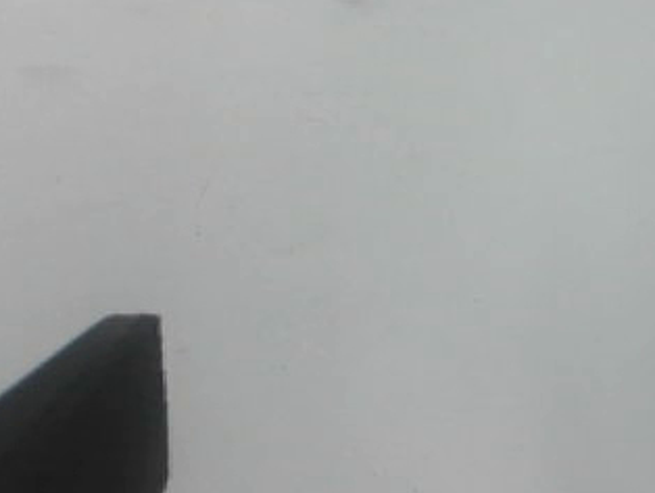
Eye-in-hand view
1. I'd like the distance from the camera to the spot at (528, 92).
44.8 cm
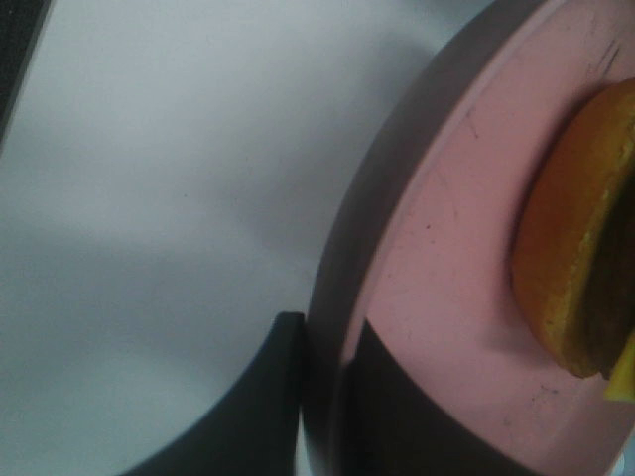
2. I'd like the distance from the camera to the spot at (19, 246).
17.9 cm
